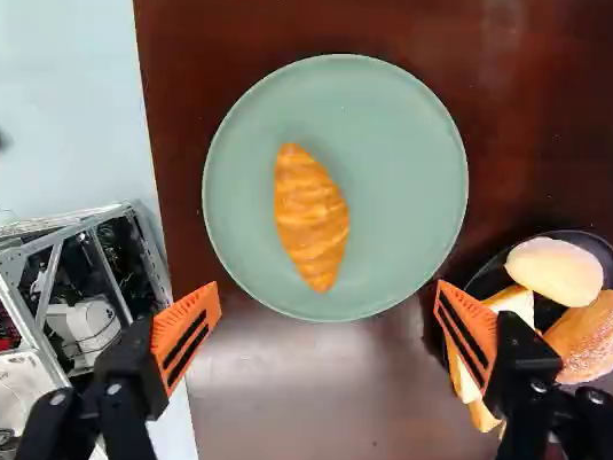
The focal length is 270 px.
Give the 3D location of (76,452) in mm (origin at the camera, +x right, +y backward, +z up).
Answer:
(-87, -104, -84)

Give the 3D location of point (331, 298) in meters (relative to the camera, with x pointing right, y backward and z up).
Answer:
(0.028, -0.290, -0.074)

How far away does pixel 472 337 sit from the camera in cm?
12.7

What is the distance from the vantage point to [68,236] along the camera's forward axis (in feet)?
2.106

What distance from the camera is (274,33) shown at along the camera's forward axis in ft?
0.745

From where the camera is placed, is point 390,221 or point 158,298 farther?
point 158,298

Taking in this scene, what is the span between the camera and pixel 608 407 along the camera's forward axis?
8.6 cm

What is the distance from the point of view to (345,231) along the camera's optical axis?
24.2 centimetres

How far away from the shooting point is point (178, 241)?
275 mm

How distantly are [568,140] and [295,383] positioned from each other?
42.0cm

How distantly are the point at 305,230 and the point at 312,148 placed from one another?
2.91 inches

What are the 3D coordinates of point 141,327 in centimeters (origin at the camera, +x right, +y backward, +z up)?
(-7.4, -12.7, -4.4)

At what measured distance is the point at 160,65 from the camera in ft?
0.756

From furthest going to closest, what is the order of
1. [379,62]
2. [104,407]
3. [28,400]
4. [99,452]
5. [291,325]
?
1. [99,452]
2. [28,400]
3. [291,325]
4. [379,62]
5. [104,407]

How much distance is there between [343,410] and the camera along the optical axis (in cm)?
35.6

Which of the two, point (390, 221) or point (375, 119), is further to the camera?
point (390, 221)

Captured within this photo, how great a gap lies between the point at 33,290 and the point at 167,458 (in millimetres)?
1203

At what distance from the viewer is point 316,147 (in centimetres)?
24.4

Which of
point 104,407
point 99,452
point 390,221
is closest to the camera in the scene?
point 104,407

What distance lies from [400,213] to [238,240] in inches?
6.32

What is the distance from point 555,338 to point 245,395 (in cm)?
37.9

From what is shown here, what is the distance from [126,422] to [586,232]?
43.6 cm

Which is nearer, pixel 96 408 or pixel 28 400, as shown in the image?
pixel 96 408
